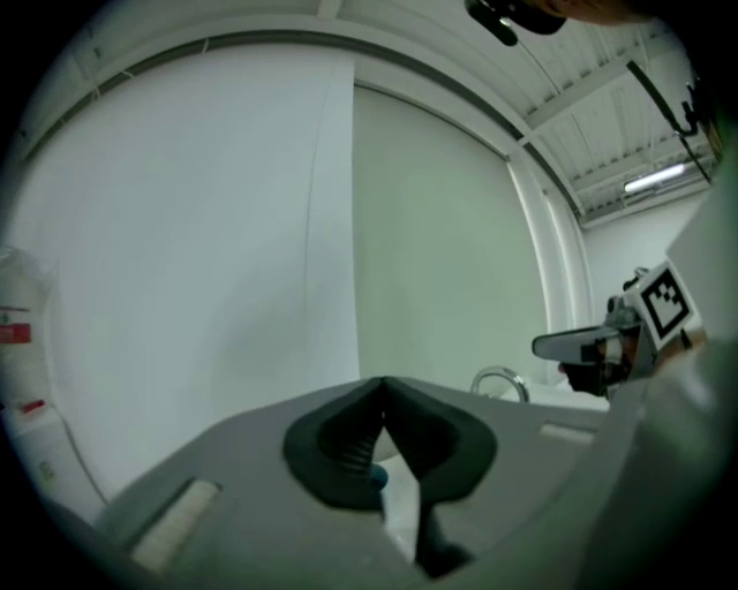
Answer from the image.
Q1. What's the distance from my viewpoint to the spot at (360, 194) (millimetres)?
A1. 540

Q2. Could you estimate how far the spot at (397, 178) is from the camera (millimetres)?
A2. 617

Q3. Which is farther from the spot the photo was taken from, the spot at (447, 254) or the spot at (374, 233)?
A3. spot at (447, 254)

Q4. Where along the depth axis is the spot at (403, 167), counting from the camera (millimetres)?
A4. 641

